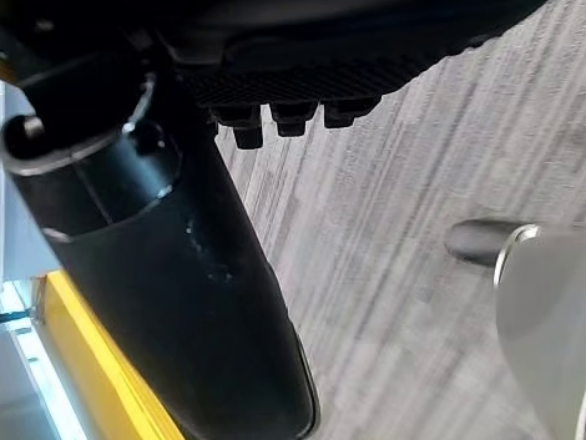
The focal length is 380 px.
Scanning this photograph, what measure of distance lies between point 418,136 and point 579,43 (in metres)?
0.206

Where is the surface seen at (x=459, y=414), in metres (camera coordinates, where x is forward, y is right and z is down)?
(0.600, 0.251, 0.298)

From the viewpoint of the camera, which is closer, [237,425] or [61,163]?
[61,163]

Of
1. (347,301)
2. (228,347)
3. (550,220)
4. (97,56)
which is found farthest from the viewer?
(347,301)

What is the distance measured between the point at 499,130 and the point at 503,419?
404mm

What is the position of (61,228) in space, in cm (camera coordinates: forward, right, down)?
(6.2, -4.0, 0.1)

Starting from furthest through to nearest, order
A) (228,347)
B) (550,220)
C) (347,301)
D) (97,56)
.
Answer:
(347,301) → (550,220) → (228,347) → (97,56)

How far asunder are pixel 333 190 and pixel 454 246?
0.784 ft

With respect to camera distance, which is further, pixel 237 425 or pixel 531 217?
pixel 531 217

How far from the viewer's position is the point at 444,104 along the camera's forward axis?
0.591 meters

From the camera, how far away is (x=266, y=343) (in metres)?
0.085

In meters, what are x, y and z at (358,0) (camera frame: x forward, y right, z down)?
(0.054, 0.009, -0.030)

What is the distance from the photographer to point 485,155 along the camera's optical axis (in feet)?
1.837

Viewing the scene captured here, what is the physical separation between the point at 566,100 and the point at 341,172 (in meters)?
0.330

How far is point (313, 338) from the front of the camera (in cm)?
78.6

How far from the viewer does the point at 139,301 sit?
0.069 meters

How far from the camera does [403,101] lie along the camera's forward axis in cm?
63.1

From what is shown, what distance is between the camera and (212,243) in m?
0.071

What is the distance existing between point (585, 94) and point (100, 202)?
1.933ft

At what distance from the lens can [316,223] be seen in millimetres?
771

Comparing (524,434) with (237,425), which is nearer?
(237,425)

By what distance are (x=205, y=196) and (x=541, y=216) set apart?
561 mm

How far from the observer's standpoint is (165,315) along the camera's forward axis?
7.2 cm
